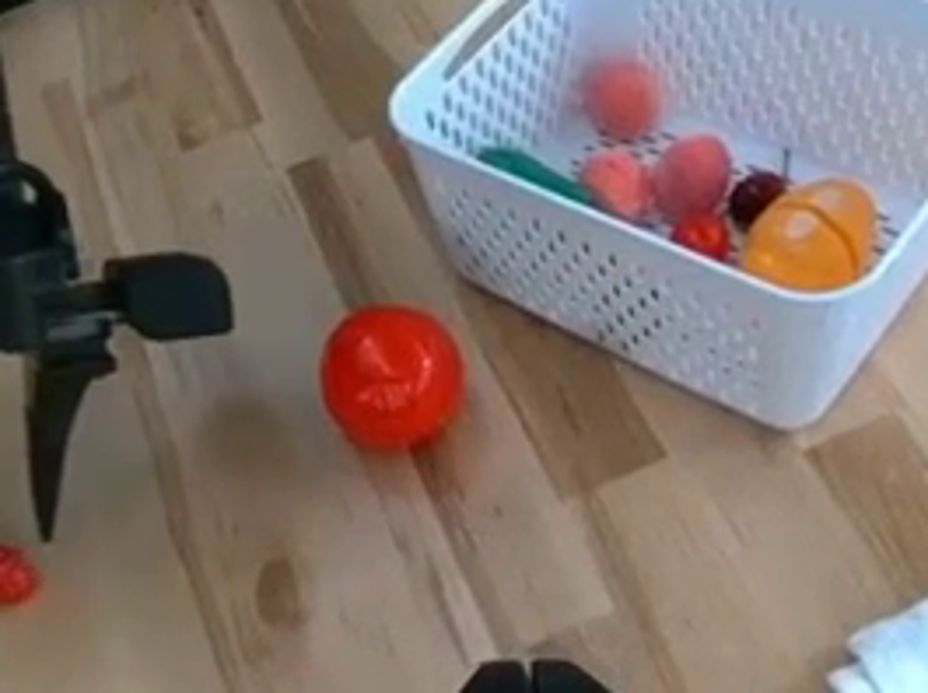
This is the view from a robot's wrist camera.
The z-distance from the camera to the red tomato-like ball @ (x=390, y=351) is four hundred twenty-two millimetres.
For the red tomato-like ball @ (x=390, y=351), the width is fifty-one millimetres.
